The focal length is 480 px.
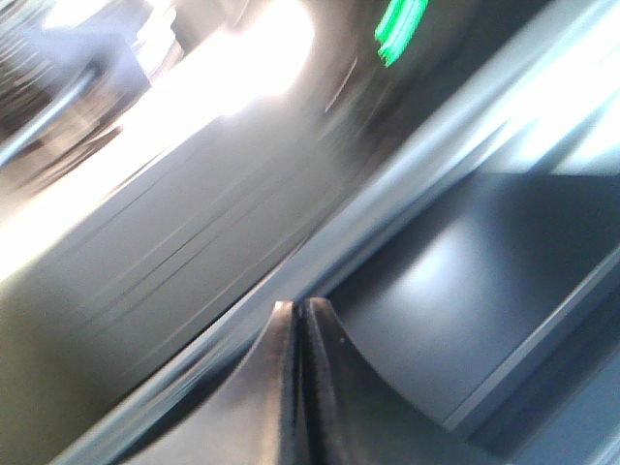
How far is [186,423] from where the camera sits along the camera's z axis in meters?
0.067

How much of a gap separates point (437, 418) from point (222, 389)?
0.958m

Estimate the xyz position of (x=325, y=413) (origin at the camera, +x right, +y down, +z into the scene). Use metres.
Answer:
(0.004, 0.031, 0.073)

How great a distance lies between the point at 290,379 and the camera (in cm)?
8.2

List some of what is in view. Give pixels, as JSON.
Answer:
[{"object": "green glow", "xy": [400, 23]}]

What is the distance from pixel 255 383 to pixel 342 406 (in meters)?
0.016

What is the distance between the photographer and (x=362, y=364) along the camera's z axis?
8.6 centimetres

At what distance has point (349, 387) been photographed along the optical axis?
0.254ft

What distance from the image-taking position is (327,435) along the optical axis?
0.215 ft

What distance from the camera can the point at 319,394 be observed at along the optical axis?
0.081 meters

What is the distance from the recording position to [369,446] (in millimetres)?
60

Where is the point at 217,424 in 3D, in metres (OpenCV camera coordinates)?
(-0.011, 0.030, 0.067)

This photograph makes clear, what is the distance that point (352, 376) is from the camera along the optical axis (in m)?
0.081
